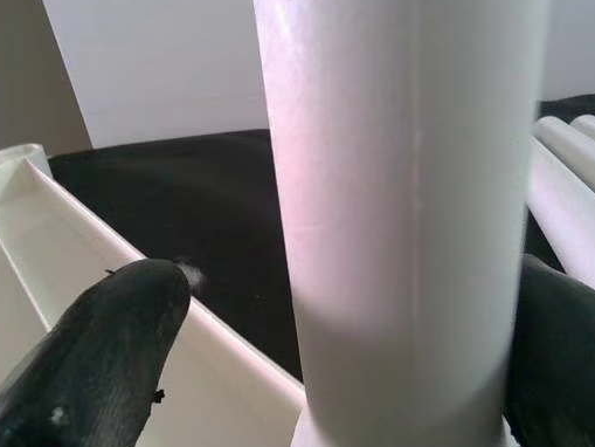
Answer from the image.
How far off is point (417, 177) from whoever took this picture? ~58 mm
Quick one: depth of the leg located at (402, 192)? ~59 mm
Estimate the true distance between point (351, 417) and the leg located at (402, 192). ~37 mm
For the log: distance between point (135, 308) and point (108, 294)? ~5 mm
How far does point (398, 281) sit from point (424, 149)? ~17 mm
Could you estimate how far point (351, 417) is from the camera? ~73 mm
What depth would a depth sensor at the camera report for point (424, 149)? ~57 mm
